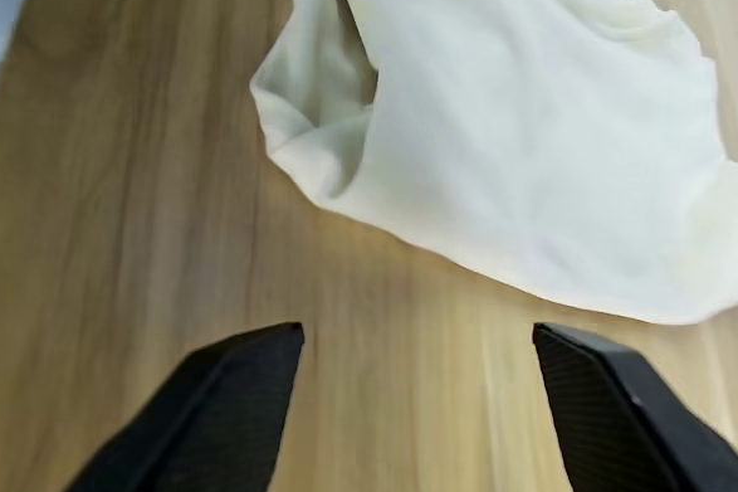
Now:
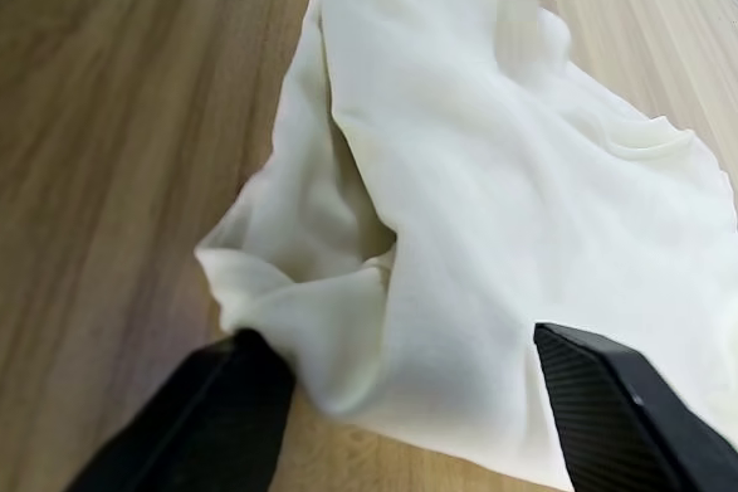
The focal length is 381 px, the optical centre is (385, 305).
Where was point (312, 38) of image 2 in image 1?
out of view
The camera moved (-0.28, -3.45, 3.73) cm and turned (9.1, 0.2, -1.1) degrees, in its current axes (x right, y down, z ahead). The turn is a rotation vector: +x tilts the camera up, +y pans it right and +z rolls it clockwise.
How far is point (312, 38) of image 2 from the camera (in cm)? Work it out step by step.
In image 1: out of view, so can't triangulate
Depth ≈ 12.6 cm
